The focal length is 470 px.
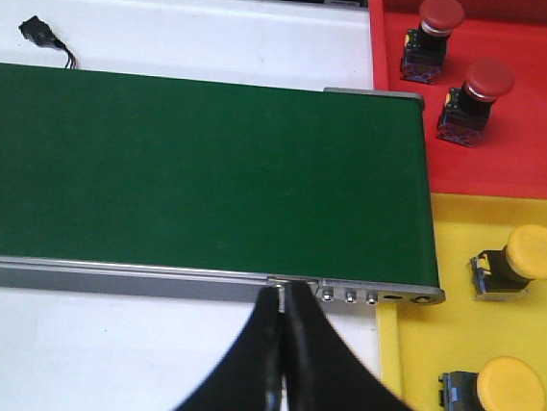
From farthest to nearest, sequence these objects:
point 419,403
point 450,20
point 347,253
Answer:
point 450,20
point 419,403
point 347,253

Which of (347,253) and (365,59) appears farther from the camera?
(365,59)

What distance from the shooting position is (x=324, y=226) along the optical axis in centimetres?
31.6

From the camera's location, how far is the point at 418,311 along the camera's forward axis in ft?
1.180

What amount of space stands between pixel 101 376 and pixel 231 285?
0.114 meters

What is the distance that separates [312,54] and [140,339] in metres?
0.309

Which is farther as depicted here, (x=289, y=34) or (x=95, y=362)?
(x=289, y=34)

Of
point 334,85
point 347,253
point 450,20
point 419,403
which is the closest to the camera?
point 347,253

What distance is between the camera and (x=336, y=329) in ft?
1.163

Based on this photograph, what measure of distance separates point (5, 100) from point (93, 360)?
19.5cm

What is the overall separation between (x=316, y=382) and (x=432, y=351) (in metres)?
0.305

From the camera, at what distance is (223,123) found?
0.347m

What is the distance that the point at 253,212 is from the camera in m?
0.318

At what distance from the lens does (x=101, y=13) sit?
481 millimetres

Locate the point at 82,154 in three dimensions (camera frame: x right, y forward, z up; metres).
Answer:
(-0.132, 0.330, 0.035)

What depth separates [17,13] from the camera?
18.71 inches

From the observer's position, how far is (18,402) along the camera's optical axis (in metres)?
0.324

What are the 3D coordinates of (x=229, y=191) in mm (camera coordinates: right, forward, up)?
(-30, 324, 10)

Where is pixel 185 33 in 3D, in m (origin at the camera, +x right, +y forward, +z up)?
(-0.089, 0.475, 0.173)

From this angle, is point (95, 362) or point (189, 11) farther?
point (189, 11)

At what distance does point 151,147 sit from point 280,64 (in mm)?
187

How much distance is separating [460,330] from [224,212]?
0.197 metres

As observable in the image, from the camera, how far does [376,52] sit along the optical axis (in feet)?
1.431
